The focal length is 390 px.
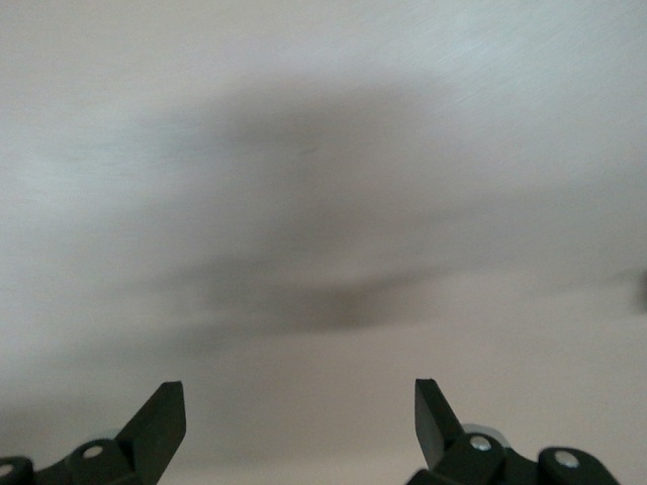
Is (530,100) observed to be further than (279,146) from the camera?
No

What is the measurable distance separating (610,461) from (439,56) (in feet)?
0.907

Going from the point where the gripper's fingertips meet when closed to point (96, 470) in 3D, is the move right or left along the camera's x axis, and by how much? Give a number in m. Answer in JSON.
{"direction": "left", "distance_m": 0.046}

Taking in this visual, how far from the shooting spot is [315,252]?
0.233 m

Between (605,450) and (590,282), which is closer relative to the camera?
(590,282)

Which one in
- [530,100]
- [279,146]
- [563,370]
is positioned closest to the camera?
[530,100]

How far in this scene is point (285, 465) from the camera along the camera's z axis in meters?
0.305

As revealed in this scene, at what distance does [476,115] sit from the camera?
0.192 meters

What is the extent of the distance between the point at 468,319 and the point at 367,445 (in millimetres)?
126

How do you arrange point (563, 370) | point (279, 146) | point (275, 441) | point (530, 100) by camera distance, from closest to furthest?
point (530, 100), point (279, 146), point (563, 370), point (275, 441)

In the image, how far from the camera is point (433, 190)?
0.685ft

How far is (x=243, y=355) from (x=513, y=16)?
248 millimetres

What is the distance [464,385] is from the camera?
251 millimetres

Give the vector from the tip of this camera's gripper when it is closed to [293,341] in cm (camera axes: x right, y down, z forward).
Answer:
(-1.1, 0.5, 9.6)

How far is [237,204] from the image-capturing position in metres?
0.230

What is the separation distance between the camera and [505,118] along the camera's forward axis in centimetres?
19.0

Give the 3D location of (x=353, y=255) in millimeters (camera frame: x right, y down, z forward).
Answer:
(16, 6, 230)

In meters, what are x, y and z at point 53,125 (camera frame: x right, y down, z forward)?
(-0.162, -0.070, 0.230)

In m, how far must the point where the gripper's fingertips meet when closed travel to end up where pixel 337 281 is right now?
0.085

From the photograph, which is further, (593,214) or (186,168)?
(186,168)

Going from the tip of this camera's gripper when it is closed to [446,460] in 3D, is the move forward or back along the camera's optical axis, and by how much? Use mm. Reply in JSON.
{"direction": "back", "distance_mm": 66}

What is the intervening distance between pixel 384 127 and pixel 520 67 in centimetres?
6.8

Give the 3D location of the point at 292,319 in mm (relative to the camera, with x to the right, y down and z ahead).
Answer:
(-22, 49, 254)

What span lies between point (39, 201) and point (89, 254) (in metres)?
0.044

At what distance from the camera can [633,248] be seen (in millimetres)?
203

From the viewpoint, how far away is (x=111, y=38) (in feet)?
0.675

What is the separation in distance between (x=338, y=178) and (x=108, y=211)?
0.148 metres
